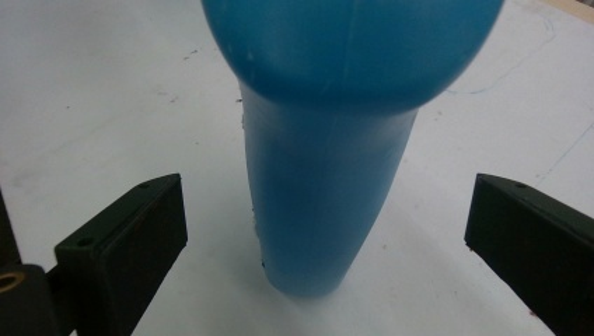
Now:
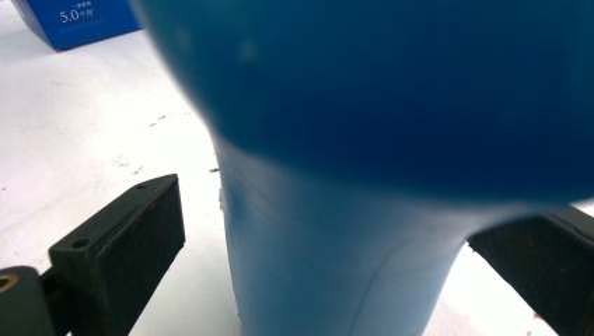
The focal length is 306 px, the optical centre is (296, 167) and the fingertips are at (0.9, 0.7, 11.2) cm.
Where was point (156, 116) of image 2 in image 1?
[189, 51]
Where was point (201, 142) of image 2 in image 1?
[228, 76]
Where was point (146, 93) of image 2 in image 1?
[182, 26]
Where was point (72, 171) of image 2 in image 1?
[119, 96]
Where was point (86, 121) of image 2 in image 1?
[128, 51]
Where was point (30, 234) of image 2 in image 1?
[92, 146]
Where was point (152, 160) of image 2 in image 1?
[186, 91]
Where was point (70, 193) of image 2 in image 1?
[120, 115]
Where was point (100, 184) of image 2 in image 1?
[143, 109]
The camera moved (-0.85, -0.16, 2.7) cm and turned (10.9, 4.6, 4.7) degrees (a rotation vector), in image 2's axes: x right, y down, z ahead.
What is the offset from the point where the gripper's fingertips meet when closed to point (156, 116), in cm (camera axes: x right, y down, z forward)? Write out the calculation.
In image 1: (189, 51)
Lens distortion: small
Corrected for the turn = (189, 51) rotated by (-10.9, -4.6, -4.7) degrees = (160, 121)
Disparity in y = 121 - 116 = 5 px, too small to triangulate
Estimated depth: about 25.0 cm
Right of the camera: about -11.6 cm
Down from the camera: about -4.2 cm
Offset = (right, down, depth) - fingertips = (-11.6, -4.2, 25.0) - (0.9, 0.7, 11.2) = (-12.5, -4.9, 13.8) cm
Would the fingertips close on that exact spot? no
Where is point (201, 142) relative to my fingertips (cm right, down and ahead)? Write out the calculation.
In image 1: (228, 76)
Lens distortion: small
Corrected for the turn = (228, 76) rotated by (-10.9, -4.6, -4.7) degrees = (200, 142)
Disparity in x = 200 - 201 = -1 px, too small to triangulate
Estimated depth: about 22.9 cm
Right of the camera = (x - centre x) * depth / focal length = (201 - 296) * 22.9 / 306 = -7.1 cm
Down from the camera = (y - centre y) * depth / focal length = (142 - 167) * 22.9 / 306 = -1.9 cm
Offset = (right, down, depth) - fingertips = (-7.1, -1.9, 22.9) - (0.9, 0.7, 11.2) = (-8.0, -2.6, 11.7) cm
Would the fingertips close on that exact spot? no
